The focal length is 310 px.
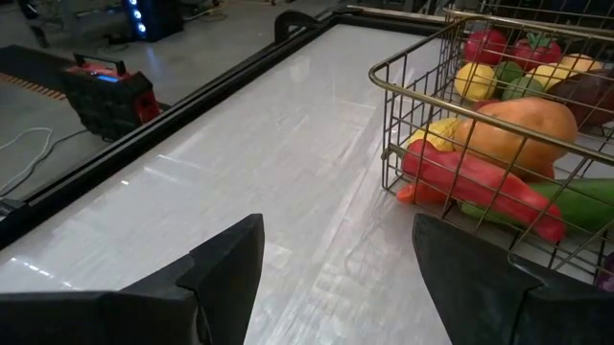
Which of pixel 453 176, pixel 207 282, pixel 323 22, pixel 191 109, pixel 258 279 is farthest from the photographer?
pixel 323 22

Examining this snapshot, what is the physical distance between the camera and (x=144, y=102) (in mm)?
1629

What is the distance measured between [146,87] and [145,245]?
1.620 metres

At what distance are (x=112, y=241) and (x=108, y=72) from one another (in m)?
1.728

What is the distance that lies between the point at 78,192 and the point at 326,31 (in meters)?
0.586

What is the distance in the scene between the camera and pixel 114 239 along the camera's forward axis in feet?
0.877

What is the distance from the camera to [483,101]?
0.420 m

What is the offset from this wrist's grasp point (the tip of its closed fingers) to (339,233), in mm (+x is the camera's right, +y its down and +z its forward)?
(16, 32, 164)

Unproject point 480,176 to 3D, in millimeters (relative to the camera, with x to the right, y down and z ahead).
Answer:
(134, 1, 243)

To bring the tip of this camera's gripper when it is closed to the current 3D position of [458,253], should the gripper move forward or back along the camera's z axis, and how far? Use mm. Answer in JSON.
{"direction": "back", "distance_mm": 31}

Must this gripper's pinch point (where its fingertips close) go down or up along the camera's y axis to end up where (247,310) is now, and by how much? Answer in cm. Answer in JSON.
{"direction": "down", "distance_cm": 2.0}

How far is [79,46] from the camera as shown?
300.7 cm

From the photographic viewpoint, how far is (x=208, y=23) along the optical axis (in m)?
3.661

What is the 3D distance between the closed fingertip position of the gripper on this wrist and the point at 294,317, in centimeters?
13.6

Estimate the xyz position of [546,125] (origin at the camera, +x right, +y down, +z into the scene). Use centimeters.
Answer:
(18.8, -4.0, 24.4)

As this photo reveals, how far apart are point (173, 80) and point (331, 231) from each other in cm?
263.1

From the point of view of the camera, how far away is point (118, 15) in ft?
10.257

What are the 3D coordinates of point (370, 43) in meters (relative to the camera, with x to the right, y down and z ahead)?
(0.124, -0.270, 0.632)

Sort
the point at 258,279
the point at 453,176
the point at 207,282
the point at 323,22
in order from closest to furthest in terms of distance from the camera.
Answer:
1. the point at 207,282
2. the point at 258,279
3. the point at 453,176
4. the point at 323,22

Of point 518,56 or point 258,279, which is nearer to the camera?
point 258,279

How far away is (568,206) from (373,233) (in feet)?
0.511

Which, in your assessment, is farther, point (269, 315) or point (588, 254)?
point (588, 254)

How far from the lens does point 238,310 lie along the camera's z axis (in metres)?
0.081

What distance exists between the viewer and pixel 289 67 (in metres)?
0.539

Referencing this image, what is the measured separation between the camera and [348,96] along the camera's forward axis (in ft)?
1.516

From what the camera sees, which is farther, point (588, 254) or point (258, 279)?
point (588, 254)

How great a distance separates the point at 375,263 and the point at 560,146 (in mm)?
147
